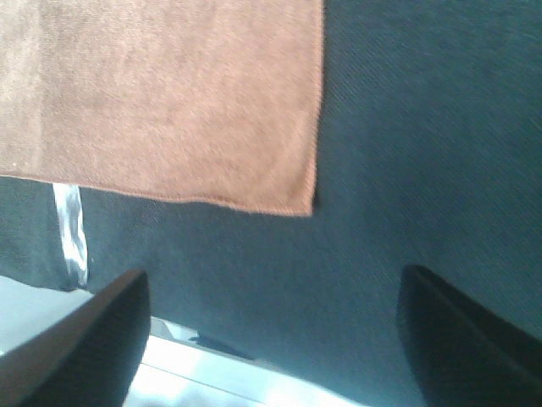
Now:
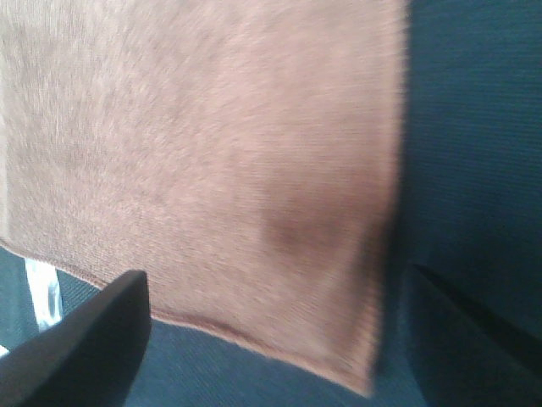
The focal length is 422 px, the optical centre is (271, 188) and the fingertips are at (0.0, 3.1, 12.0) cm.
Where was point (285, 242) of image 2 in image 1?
[258, 134]
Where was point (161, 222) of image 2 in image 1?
[171, 136]
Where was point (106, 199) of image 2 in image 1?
[126, 128]
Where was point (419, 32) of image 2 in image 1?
out of view
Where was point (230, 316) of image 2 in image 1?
[223, 191]
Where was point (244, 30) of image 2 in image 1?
out of view
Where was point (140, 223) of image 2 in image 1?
[154, 140]
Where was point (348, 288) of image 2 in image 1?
[298, 156]
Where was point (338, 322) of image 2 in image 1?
[292, 178]
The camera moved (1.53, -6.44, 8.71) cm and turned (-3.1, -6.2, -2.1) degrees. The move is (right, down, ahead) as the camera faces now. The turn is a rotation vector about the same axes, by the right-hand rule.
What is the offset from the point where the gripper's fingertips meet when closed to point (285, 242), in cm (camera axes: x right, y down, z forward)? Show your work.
In image 1: (258, 134)
Lens distortion: small
Corrected for the turn = (258, 134) rotated by (3.1, 6.2, 2.1) degrees = (306, 111)
Shift in y = 111 - 242 = -131 px
Pixels from centre = 111 - 188 = -77 px
Depth = (focal length * move down - pixels from centre * move ahead) / shift = (422 * (-6.44) - (-77) * 8.71) / (-131) = (-2717.68 - (-670.67)) / (-131) = -2047.01 / (-131) = 15.6 cm
Right of the camera = (x - centre x) * depth / focal length = (285 - 271) * 15.6 / 422 = 0.5 cm
Down from the camera = (y - centre y) * depth / focal length = (242 - 188) * 15.6 / 422 = 2.0 cm
Offset = (right, down, depth) - fingertips = (0.5, 2.0, 15.6) - (0.0, 3.1, 12.0) = (0.5, -1.1, 3.6) cm
Between the fingers? no
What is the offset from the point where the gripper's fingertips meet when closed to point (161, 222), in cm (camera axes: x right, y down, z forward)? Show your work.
In image 1: (171, 136)
Lens distortion: small
Corrected for the turn = (171, 136) rotated by (3.1, 6.2, 2.1) degrees = (220, 111)
Shift in y = 111 - 222 = -111 px
Pixels from centre = 111 - 188 = -77 px
Depth = (focal length * move down - pixels from centre * move ahead) / shift = (422 * (-6.44) - (-77) * 8.71) / (-111) = (-2717.68 - (-670.67)) / (-111) = -2047.01 / (-111) = 18.4 cm
Right of the camera = (x - centre x) * depth / focal length = (161 - 271) * 18.4 / 422 = -4.8 cm
Down from the camera = (y - centre y) * depth / focal length = (222 - 188) * 18.4 / 422 = 1.5 cm
Offset = (right, down, depth) - fingertips = (-4.8, 1.5, 18.4) - (0.0, 3.1, 12.0) = (-4.8, -1.6, 6.4) cm
Between the fingers? no
